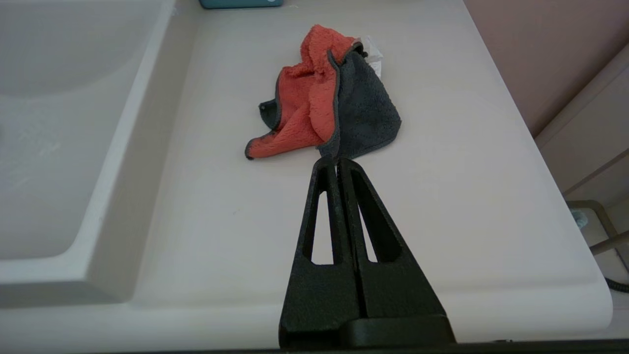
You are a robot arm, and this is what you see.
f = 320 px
**What is the distance between the counter located at (245,207) and the towel located at (325,98), measured point to point? Answer in inches. Answer in a sentence.**
A straight line from the counter located at (245,207) to the towel located at (325,98) would be 5.0 inches long.

**If I'm looking through this camera, how far away is the spot at (434,219)? Answer in inches. Answer in a sentence.**
The depth of the spot at (434,219) is 11.0 inches.

**Not the pixel distance, the real one: how far is the spot at (306,24) from the spot at (40,197)? Answer in inches. Answer in a sentence.**
distance from the spot at (306,24) to the spot at (40,197) is roughly 15.1 inches

